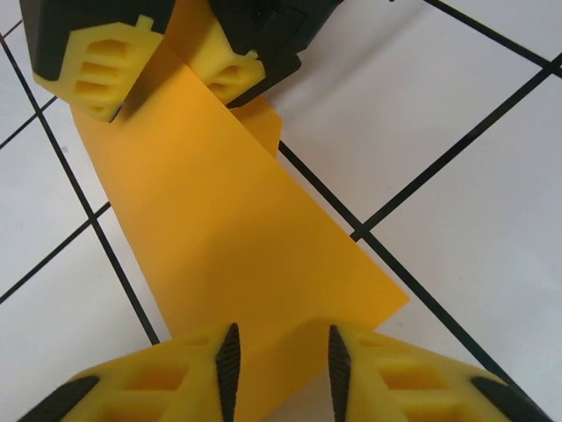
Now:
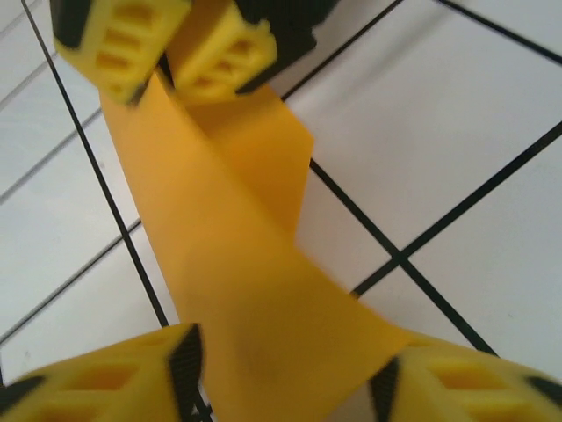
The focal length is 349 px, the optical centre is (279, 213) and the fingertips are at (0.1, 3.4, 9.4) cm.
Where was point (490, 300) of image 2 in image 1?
[444, 266]
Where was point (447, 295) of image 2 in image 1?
[405, 264]
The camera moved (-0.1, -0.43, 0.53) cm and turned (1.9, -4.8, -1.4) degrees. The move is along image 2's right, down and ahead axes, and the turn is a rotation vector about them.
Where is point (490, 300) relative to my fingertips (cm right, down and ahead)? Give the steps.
In image 1: (444, 266)
Lens distortion: small
Without the rotation = (444, 266) rotated by (-1.9, 4.8, 1.4) degrees = (481, 285)
Shift in y = 285 - 300 = -15 px
Pixels from centre = 285 - 213 = 72 px
Depth = (focal length × move down - pixels from centre × move ahead) / shift = (349 × (-0.43) - 72 × 0.53) / (-15) = (-150.07 - 38.16) / (-15) = -188.23 / (-15) = 12.5 cm
Right of the camera ≈ 7.7 cm
Down from the camera ≈ 3.2 cm
Offset = (right, down, depth) - fingertips = (7.7, 3.2, 12.5) - (0.1, 3.4, 9.4) = (7.6, -0.2, 3.1) cm
Between the fingers? no
